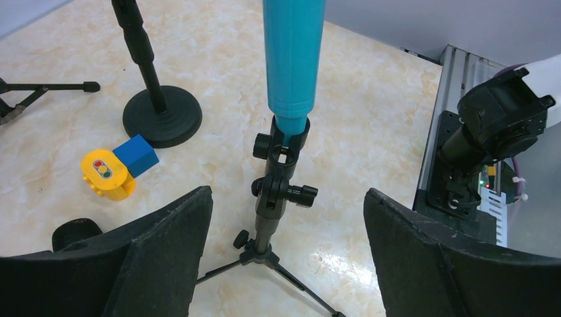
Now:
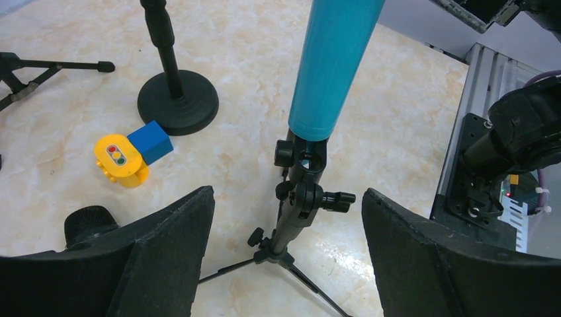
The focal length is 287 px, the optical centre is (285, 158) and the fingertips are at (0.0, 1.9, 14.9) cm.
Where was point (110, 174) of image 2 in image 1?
[97, 188]
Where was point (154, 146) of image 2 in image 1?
[139, 158]
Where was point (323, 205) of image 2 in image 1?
[288, 196]
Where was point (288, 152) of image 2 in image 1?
[265, 145]
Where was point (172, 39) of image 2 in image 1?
[152, 56]
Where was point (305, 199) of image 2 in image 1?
[270, 188]
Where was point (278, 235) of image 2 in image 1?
[259, 232]
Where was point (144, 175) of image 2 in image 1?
[131, 187]
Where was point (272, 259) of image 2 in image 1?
[257, 259]
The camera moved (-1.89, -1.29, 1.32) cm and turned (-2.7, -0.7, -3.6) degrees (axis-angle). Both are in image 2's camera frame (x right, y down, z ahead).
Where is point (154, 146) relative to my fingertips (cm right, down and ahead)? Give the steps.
Match in image 1: (139, 158)
Lens distortion: small, but the point shifts too little to triangulate reliably
Depth by eye ≈ 34.1 cm
Right of the camera = (x - centre x) · depth / focal length = (154 - 285) · 34.1 / 287 = -15.6 cm
Down from the camera = (y - centre y) · depth / focal length = (146 - 158) · 34.1 / 287 = -1.4 cm
From the fingertips = (right, down, depth) - fingertips = (-15.6, -1.4, 34.1) - (0.0, 1.9, 14.9) = (-15.6, -3.3, 19.2) cm
Is that point where the fingertips would close? no
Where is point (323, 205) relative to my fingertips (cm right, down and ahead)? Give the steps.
Match in image 1: (288, 196)
Lens distortion: small
Without the rotation = (288, 196) rotated by (2.7, 0.7, 3.6) degrees = (290, 183)
Disparity in x = 290 - 323 = -33 px
Pixels from centre = 290 - 285 = 5 px
Depth = (focal length · move right - pixels from centre · move ahead) / disparity = (287 · (-1.89) - 5 · 1.32) / (-33) = (-542.43 - 6.6) / (-33) = -549.03 / (-33) = 16.6 cm
Right of the camera = (x - centre x) · depth / focal length = (323 - 285) · 16.6 / 287 = 2.2 cm
Down from the camera = (y - centre y) · depth / focal length = (205 - 158) · 16.6 / 287 = 2.7 cm
From the fingertips = (right, down, depth) - fingertips = (2.2, 2.7, 16.6) - (0.0, 1.9, 14.9) = (2.2, 0.8, 1.7) cm
Is that point where the fingertips would close? maybe
